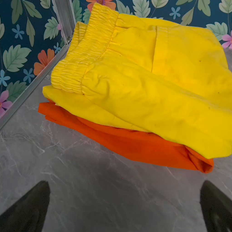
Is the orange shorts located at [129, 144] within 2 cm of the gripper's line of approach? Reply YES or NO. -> NO
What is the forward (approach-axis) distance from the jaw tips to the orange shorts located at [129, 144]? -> approx. 9.8 cm
